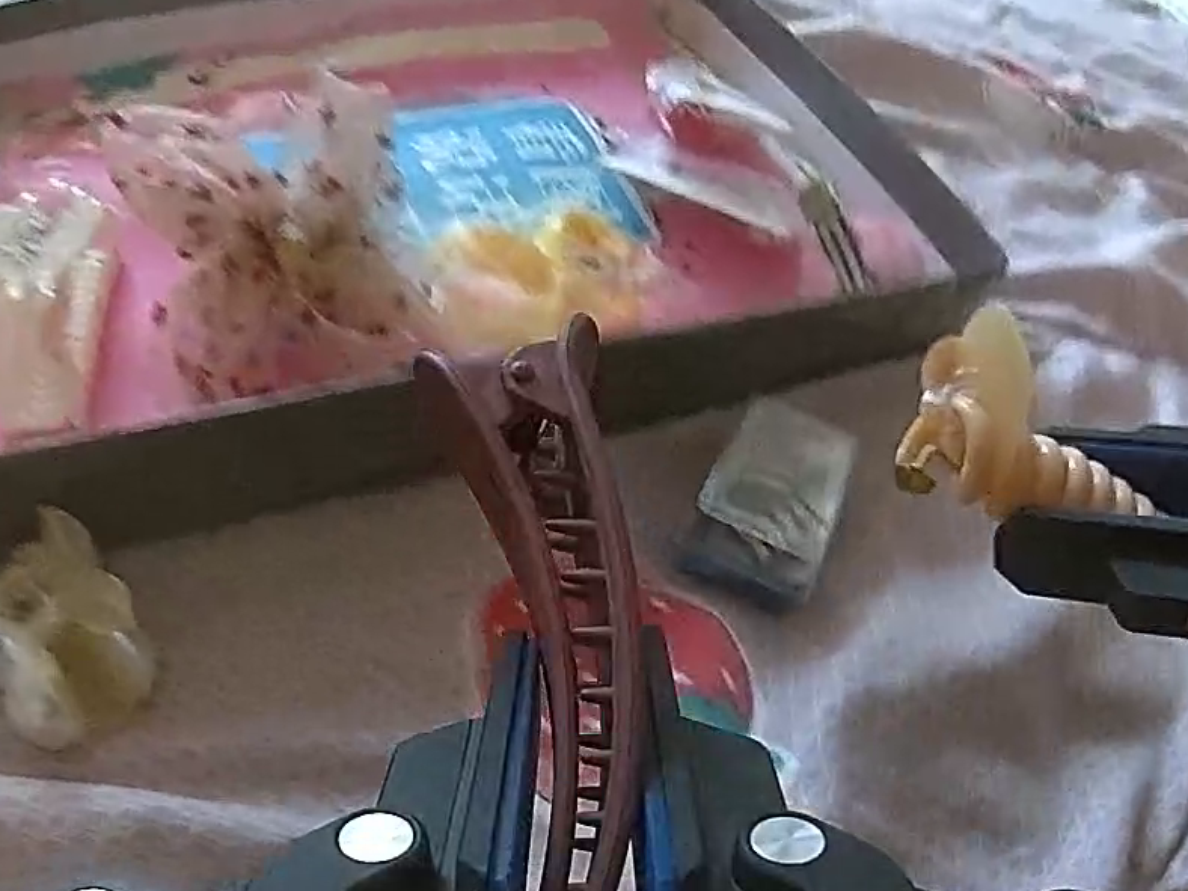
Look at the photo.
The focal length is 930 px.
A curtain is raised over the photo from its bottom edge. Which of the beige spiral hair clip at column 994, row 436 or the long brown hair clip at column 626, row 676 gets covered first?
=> the long brown hair clip
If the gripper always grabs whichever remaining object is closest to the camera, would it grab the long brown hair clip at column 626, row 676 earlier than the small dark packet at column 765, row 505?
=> yes
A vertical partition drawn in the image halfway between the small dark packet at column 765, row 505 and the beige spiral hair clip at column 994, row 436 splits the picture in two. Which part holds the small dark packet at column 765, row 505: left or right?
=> left
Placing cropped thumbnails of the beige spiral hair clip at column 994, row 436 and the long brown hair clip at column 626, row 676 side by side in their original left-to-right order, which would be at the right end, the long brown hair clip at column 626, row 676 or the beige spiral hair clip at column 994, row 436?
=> the beige spiral hair clip
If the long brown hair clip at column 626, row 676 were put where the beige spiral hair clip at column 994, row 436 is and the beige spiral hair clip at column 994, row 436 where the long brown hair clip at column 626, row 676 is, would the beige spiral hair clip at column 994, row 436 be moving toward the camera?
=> yes
